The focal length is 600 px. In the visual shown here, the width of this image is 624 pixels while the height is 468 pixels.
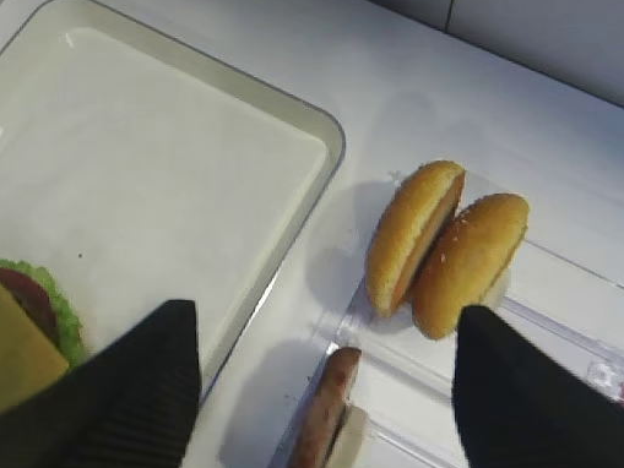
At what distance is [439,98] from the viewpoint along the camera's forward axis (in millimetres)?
435

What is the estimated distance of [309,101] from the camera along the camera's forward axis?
440mm

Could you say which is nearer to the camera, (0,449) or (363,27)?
(0,449)

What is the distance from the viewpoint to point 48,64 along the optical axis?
459 mm

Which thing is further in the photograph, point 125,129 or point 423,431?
point 125,129

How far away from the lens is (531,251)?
394 mm

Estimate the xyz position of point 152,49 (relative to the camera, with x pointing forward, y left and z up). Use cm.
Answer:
(45.6, 12.1, 14.0)

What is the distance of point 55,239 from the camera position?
41.2cm

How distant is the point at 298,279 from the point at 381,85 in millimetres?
160

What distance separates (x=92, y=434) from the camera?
7.3cm

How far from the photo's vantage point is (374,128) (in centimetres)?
43.1

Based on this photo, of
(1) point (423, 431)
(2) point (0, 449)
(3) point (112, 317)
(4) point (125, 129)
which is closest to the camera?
(2) point (0, 449)

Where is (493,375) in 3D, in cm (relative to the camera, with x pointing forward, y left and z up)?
(9.9, -3.0, -2.3)

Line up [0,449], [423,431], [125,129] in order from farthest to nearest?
[125,129]
[423,431]
[0,449]

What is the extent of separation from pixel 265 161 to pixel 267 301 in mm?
101

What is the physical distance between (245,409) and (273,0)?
1.009ft

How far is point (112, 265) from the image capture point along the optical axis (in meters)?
0.405

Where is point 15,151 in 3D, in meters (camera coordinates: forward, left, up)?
(0.436, 0.210, 0.059)

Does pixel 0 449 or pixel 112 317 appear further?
pixel 112 317

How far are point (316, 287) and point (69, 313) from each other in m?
0.152

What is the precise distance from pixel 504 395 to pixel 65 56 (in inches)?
17.94

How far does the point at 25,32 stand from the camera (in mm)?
450

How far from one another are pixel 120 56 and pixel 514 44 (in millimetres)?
296
